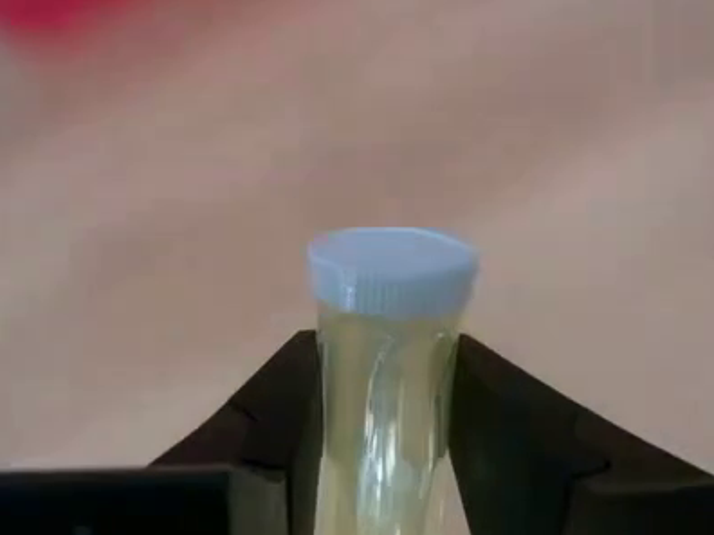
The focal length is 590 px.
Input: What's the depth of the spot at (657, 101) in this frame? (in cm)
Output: It's roughly 20.1 centimeters from the lens.
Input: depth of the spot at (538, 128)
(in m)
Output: Depth: 0.200 meters.
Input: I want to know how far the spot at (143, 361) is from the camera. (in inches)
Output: I'd say 7.7 inches.
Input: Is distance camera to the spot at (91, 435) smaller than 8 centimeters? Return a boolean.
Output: False
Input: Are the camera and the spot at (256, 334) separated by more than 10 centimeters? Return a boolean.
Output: True
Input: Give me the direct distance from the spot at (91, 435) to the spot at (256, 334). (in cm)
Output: About 6.7 centimeters.
